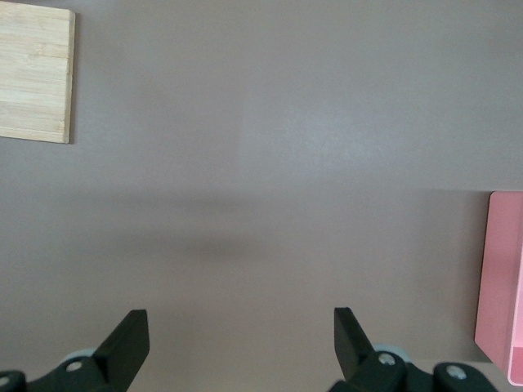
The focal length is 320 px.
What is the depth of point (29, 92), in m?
0.587
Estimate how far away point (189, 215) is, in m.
0.610
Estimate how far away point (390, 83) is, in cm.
57.1
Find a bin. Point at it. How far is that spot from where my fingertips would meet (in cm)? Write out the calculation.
Where the fingertips would meet: at (242, 312), depth ≈ 16.4 cm
Bin: at (500, 278), depth ≈ 53.9 cm
Ahead = object depth - fingertip depth = 53.9 - 16.4 = 37.5 cm
Right of the fingertips ≈ 41.9 cm
Down from the fingertips ≈ 8.0 cm
Straight-line distance = √(ahead² + right² + down²) = √(37.5² + 41.9² + 8.0²) = 56.8 cm
